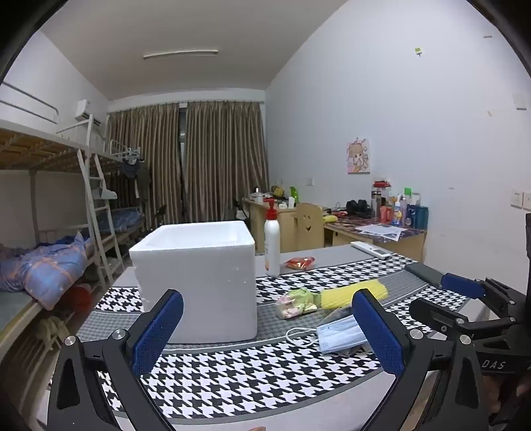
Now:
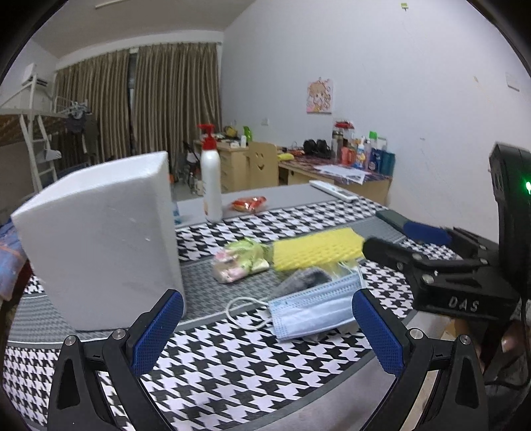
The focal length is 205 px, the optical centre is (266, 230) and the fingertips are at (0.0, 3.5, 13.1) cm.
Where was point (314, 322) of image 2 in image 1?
[347, 339]
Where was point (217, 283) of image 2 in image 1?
[279, 318]
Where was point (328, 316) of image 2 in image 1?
[356, 335]
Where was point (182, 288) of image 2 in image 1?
[257, 318]
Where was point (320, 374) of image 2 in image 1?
[349, 375]
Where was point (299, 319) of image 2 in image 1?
[336, 338]
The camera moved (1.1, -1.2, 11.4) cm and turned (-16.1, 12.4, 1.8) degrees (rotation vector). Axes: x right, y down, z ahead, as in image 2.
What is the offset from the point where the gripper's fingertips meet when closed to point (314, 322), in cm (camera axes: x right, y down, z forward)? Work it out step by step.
Same point in image 1: (347, 339)
Lens distortion: too large to triangulate
Depth ≈ 17.4 cm
Right of the camera ≈ 4.5 cm
Down from the camera ≈ 8.5 cm
Offset = (right, down, depth) − fingertips = (4.5, 8.5, 17.4) − (0.0, 3.5, 13.1) = (4.5, 5.0, 4.3) cm
Between the fingers? no
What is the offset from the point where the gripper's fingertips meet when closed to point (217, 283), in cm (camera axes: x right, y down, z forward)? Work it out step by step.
Same point in image 1: (279, 318)
Lens distortion: too large to triangulate
Depth ≈ 26.1 cm
Right of the camera ≈ -6.5 cm
Down from the camera ≈ 7.0 cm
Offset = (right, down, depth) − fingertips = (-6.5, 7.0, 26.1) − (0.0, 3.5, 13.1) = (-6.5, 3.5, 13.0) cm
Between the fingers? no
